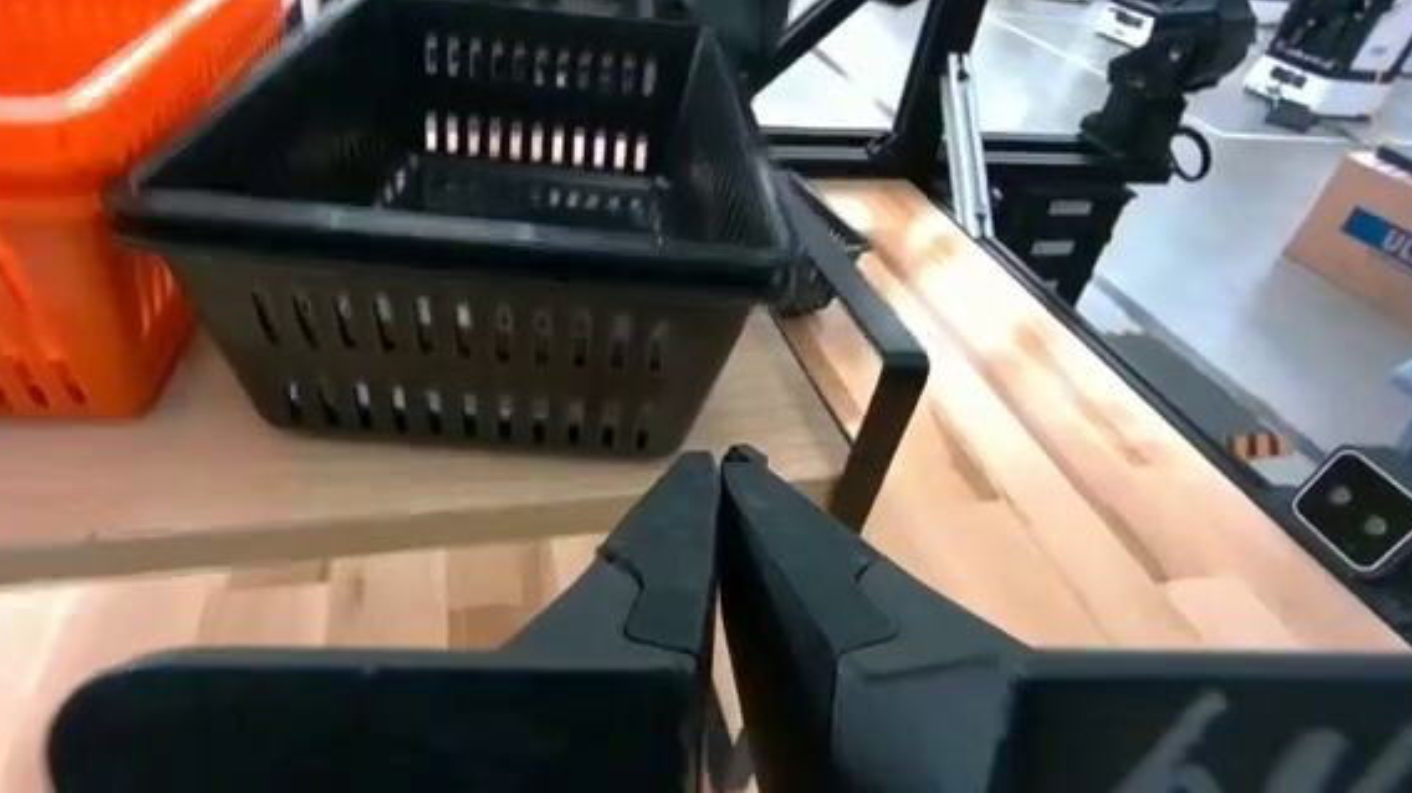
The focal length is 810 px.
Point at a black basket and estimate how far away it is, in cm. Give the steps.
Pixel: (463, 224)
Opposite edges: (131, 187), (790, 245)
Apparent size = sqrt((790 - 131)^2 + (245 - 187)^2) = 662 px
True size ≈ 11.1 cm
Distance from the camera = focal length * true size / apparent size = 810 * 11.1 / 662 = 13.6 cm
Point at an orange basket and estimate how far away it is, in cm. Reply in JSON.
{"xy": [60, 23], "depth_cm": 23.8}
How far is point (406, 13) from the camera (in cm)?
25.6
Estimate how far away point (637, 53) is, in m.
0.264
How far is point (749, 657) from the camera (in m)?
0.082
